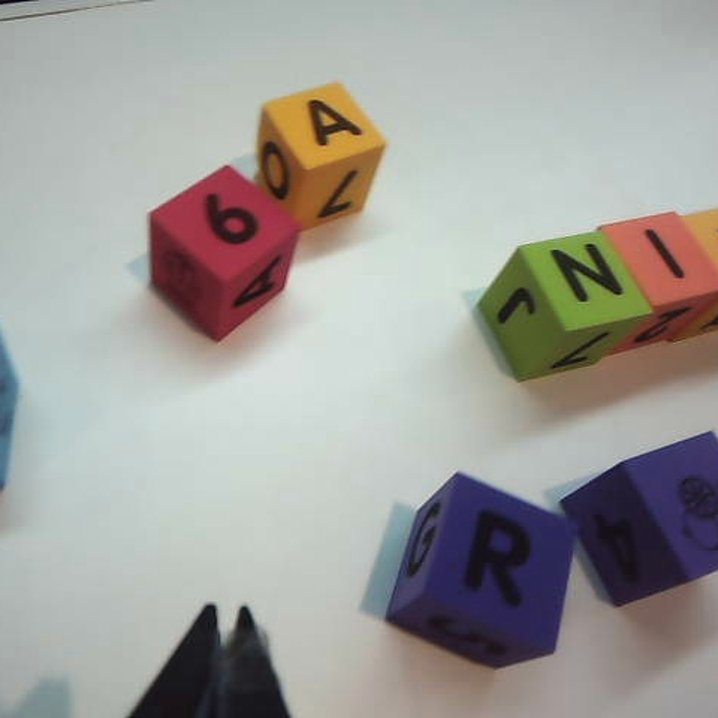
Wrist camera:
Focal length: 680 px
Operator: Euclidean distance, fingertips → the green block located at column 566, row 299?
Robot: 273 millimeters
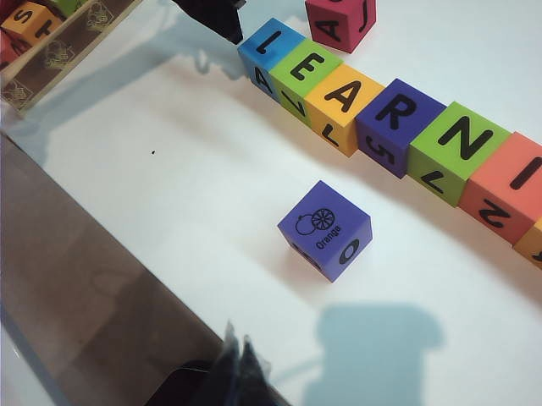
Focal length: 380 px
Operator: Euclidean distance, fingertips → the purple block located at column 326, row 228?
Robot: 204 millimeters
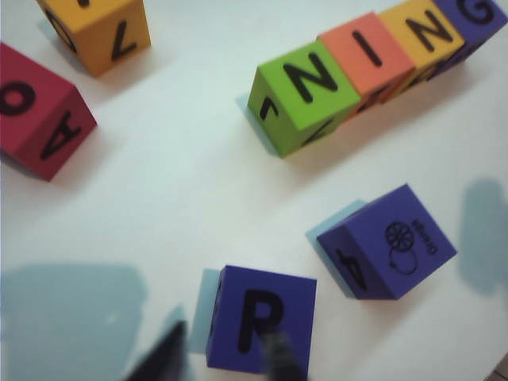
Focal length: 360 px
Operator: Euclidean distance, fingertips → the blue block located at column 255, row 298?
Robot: 94 millimeters
